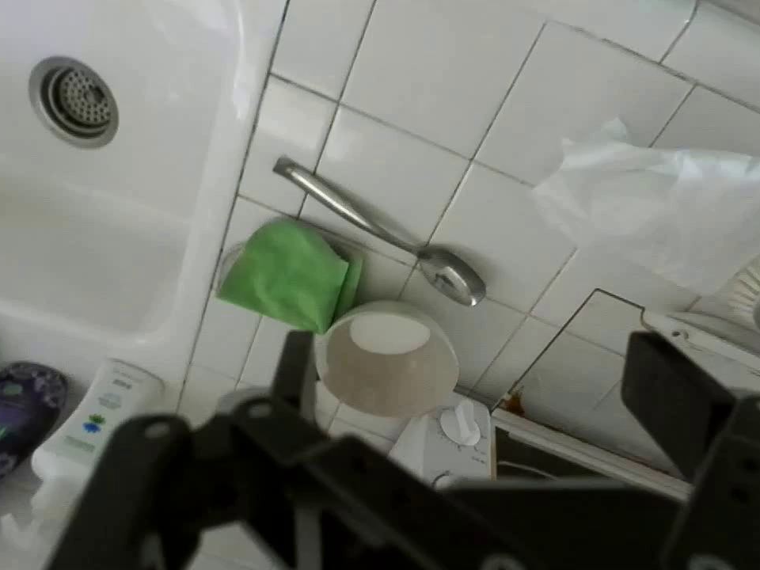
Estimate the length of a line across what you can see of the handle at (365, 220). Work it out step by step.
Actual size ~ 13.9 cm
Opposite edges: (277, 161), (416, 254)
Apparent size = sqrt((416 - 277)**2 + (254 - 161)**2) = 167 px
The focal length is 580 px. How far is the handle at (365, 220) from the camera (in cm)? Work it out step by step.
Distance from the camera = focal length * actual size / apparent size = 580 * 13.9 / 167 = 48.3 cm
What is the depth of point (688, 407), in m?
0.13
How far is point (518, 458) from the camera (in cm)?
57.4
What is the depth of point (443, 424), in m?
0.52
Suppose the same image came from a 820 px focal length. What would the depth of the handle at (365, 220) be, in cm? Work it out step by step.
Distance from the camera = focal length * actual size / apparent size = 820 * 13.9 / 167 = 68.3 cm
